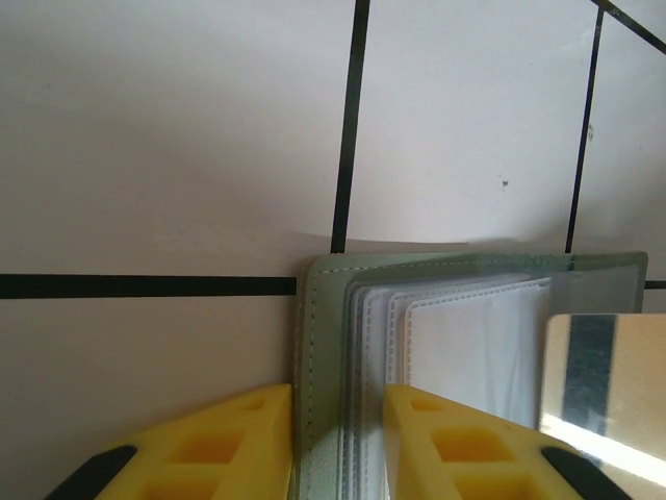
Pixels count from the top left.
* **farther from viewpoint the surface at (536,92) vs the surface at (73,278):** The surface at (536,92).
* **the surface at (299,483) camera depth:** 0.09 meters.
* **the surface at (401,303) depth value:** 0.10 meters.
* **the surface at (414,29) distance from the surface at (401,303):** 0.07 meters.
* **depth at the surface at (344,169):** 0.09 meters.
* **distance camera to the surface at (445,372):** 0.11 meters.
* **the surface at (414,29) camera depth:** 0.10 meters.
